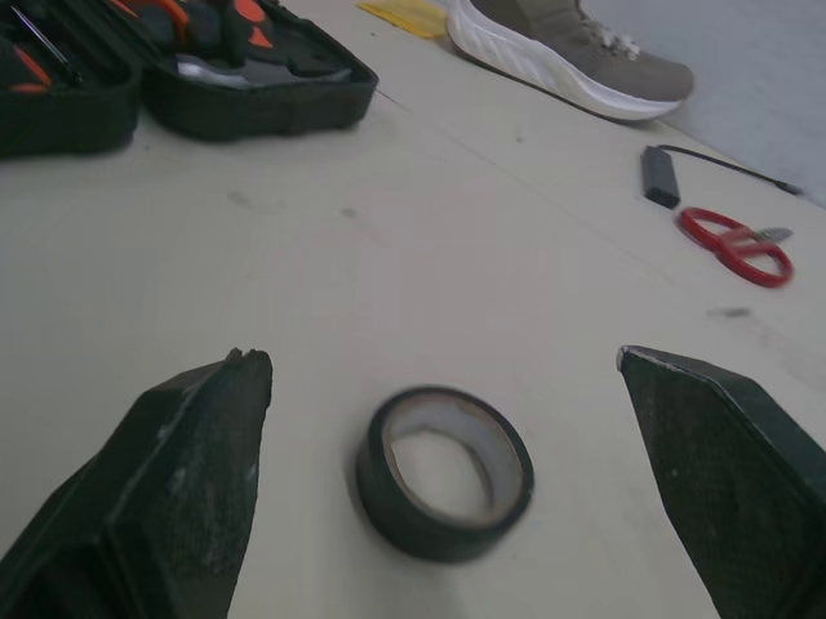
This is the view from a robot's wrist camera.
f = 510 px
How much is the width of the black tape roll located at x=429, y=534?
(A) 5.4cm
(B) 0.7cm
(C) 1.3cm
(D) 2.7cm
A
